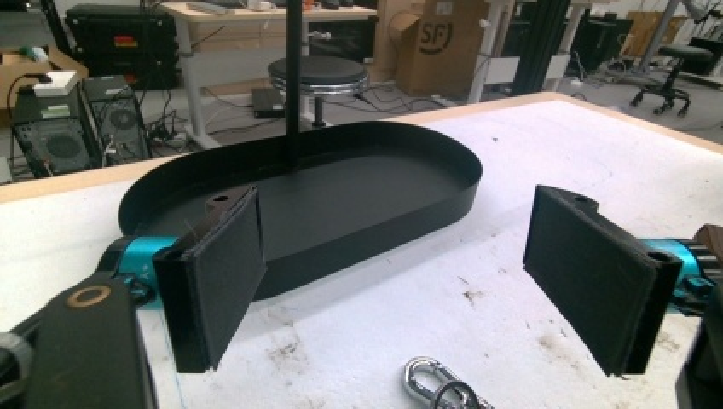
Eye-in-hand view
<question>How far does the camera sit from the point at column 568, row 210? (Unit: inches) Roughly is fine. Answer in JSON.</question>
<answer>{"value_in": 3}</answer>
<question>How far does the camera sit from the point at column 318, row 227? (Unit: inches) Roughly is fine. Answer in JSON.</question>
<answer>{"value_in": 11}</answer>
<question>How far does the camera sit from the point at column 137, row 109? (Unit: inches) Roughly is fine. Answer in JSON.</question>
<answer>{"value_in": 54}</answer>
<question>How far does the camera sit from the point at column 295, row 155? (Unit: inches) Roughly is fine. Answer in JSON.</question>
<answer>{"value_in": 14}</answer>
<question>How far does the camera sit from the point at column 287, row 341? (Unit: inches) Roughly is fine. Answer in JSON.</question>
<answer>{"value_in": 8}</answer>
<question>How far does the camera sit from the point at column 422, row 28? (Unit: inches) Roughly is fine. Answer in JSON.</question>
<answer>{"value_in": 95}</answer>
